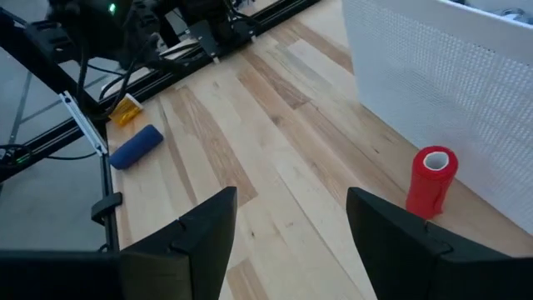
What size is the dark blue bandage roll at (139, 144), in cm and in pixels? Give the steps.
Real size ~ 10.6 cm
Opposite edges: (113, 166), (157, 131)
Size in pixels = sqrt((157 - 113)**2 + (166 - 131)**2) = 56 px
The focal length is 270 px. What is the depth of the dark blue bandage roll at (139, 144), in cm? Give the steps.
Distance = focal length * real size / size in pixels = 270 * 10.6 / 56 = 51.1 cm
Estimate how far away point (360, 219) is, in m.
0.093
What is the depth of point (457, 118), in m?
0.275
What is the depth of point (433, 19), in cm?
22.8
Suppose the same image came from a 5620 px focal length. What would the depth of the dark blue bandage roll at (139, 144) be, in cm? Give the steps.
Distance = focal length * real size / size in pixels = 5620 * 10.6 / 56 = 1063.8 cm
